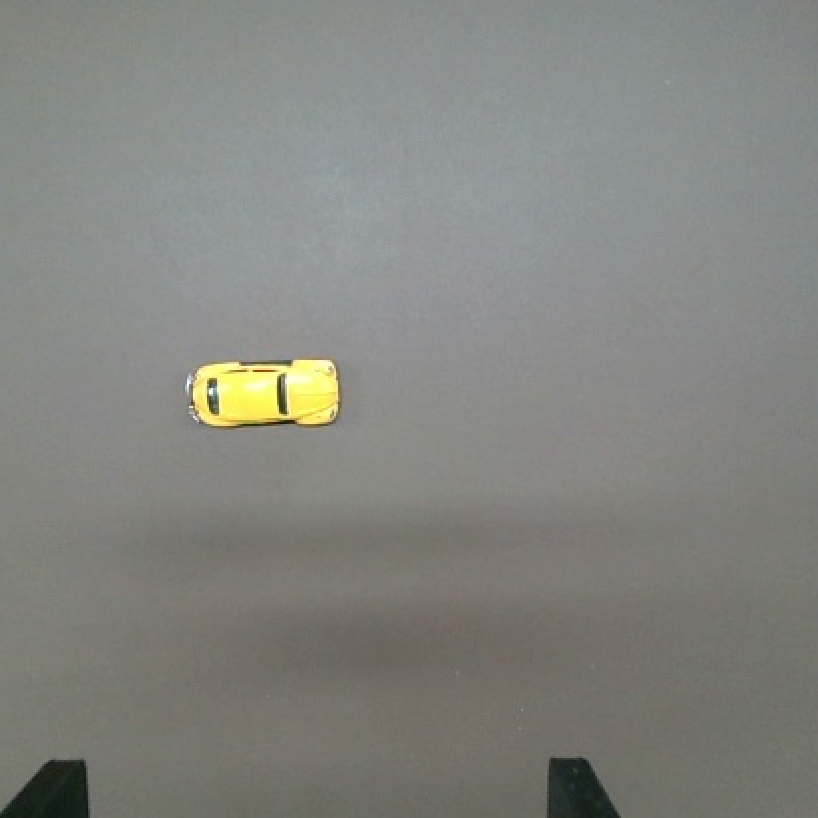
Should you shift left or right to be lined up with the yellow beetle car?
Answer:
left
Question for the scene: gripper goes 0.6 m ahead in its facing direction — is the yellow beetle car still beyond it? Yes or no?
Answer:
no
